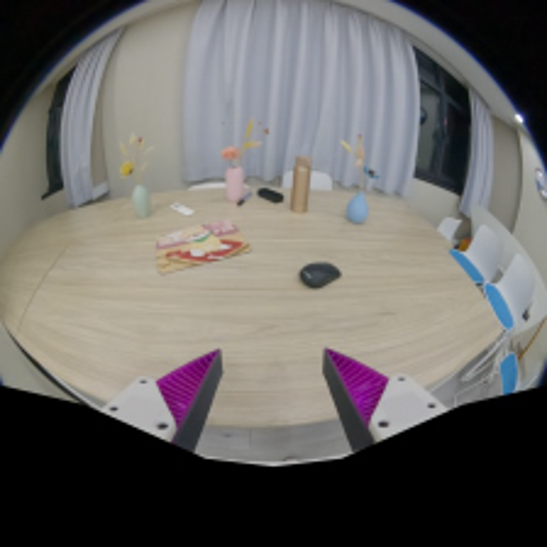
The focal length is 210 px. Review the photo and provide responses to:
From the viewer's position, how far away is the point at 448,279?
538 millimetres

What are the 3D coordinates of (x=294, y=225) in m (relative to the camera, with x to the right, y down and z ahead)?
(0.068, -0.155, 0.698)

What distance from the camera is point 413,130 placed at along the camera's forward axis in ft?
3.504

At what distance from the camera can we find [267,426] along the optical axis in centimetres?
24.4

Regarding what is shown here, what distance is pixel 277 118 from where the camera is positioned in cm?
102.5

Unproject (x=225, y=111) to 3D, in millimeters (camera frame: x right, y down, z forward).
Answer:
(-293, -987, 1000)

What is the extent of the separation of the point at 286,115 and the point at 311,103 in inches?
7.62

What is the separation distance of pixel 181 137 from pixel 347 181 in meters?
1.175

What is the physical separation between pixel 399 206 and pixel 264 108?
997mm

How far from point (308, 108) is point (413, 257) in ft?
3.701

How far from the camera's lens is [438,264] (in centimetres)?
59.9

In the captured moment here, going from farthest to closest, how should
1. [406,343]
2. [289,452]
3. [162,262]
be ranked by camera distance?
[289,452]
[162,262]
[406,343]

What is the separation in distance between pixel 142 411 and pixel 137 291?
1.429ft

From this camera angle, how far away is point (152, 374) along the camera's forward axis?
0.281m

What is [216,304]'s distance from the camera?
0.417 m

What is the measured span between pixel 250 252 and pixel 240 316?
0.697 ft

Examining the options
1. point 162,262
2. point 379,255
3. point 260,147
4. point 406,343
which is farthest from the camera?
point 260,147

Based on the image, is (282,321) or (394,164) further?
(394,164)

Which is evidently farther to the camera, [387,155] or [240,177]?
[387,155]

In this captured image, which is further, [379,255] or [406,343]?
[379,255]

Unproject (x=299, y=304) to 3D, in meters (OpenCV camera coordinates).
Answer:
(0.052, 0.064, 0.434)

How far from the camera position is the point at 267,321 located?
39.4 cm

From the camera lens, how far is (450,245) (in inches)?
29.35
